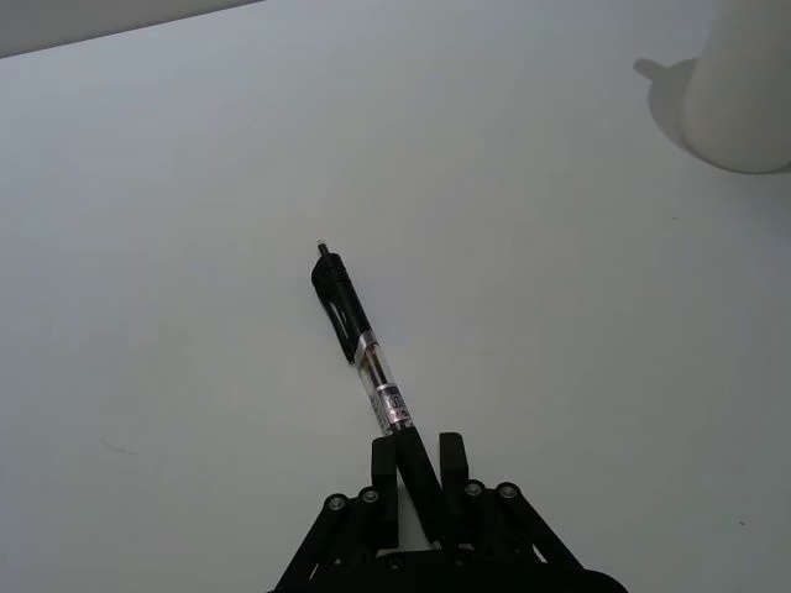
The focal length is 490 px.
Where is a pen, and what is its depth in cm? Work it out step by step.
Position in the image: (330, 278)
Edges: (369, 398), (397, 386)
Size in pixels = √((397 - 369)² + (398 - 386)²) = 30 px
Real size ≈ 1.2 cm
Distance = focal length × real size / size in pixels = 490 × 1.2 / 30 = 19.6 cm
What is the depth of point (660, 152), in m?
0.251
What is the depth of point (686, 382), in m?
0.191
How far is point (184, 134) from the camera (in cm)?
26.5
